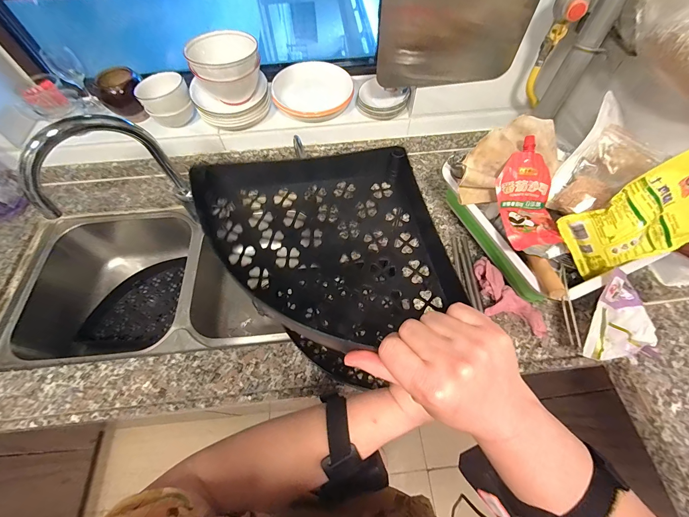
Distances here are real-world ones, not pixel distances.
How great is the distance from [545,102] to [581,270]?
1.279 ft

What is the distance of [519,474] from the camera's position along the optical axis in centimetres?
21.3

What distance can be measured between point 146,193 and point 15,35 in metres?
0.431

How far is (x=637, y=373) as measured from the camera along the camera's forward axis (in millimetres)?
547

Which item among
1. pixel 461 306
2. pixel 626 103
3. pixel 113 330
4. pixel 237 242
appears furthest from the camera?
pixel 113 330

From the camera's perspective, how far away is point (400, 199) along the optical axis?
0.382 metres

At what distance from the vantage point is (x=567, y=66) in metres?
0.597

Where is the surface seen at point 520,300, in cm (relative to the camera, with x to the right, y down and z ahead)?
(34.0, 8.1, 57.6)

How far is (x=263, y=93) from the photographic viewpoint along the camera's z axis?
2.440 feet

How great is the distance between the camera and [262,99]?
749 millimetres

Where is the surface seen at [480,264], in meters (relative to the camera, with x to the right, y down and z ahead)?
(0.281, 0.013, 0.616)

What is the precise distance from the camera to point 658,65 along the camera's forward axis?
0.434 meters

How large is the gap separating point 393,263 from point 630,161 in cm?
51.1

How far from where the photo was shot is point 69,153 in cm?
76.0

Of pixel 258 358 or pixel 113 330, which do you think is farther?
pixel 113 330

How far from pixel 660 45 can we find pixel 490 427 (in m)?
0.581

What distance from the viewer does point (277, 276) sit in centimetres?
32.0

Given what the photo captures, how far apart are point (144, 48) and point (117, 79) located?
0.897ft

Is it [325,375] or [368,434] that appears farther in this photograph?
[325,375]

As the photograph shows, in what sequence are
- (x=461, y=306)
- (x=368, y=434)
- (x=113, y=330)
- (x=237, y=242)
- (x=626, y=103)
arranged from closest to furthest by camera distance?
1. (x=461, y=306)
2. (x=368, y=434)
3. (x=237, y=242)
4. (x=626, y=103)
5. (x=113, y=330)

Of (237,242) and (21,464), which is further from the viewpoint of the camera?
(21,464)

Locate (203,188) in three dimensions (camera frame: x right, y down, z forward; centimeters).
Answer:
(-16.7, -8.2, 35.2)

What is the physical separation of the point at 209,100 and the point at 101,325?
669 mm
